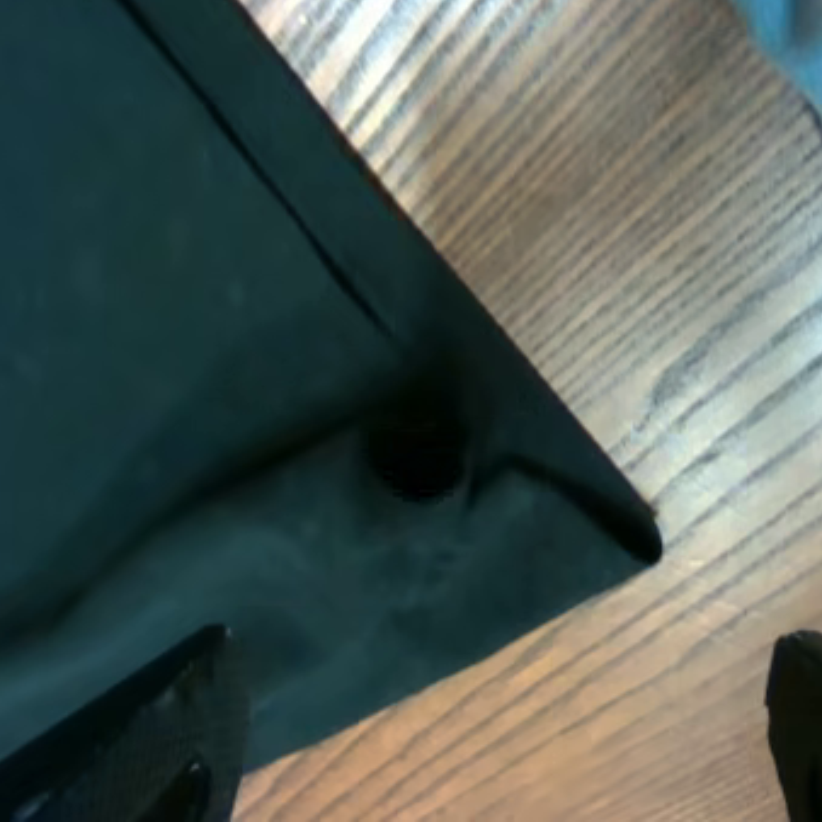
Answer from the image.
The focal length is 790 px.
* **the black fabric located at (x=112, y=328) L-R distance from jaws:** Left by 8.4cm
* **forward reach from the jaw tips to the black fabric located at (x=112, y=328):** 8.3cm
* **Up/down (gripper camera) from the gripper axis to the black fabric located at (x=112, y=328):** Up
